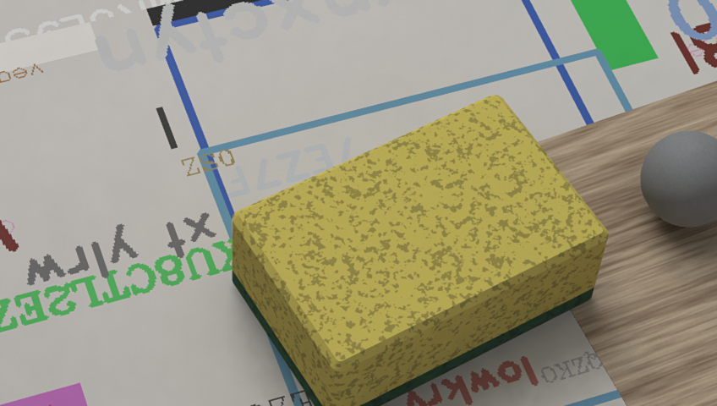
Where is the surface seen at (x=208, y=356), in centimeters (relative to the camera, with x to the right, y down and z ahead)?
(-4.7, 4.8, 63.0)

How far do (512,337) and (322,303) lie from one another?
7.1 centimetres

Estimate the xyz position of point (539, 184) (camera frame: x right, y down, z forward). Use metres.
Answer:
(0.056, -0.006, 0.628)

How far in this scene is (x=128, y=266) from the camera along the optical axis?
647 millimetres

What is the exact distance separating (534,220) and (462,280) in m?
0.032

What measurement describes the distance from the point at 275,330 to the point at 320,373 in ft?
0.098

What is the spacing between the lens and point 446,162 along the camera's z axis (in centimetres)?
63.1

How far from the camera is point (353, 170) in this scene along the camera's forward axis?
62.7 centimetres

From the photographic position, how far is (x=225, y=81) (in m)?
0.692

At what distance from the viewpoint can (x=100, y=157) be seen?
0.671m

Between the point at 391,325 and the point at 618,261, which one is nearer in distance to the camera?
the point at 391,325

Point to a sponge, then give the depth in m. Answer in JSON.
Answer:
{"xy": [416, 256], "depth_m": 0.610}

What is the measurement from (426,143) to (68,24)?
0.479ft

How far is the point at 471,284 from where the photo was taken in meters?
0.605

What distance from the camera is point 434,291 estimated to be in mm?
603

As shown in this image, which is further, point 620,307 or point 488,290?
point 620,307

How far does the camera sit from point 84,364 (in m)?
0.626
